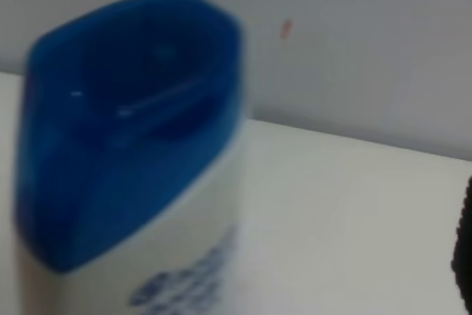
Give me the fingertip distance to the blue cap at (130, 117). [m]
The straight-line distance between the gripper tips and the blue cap at (130, 117) is 0.225 m.
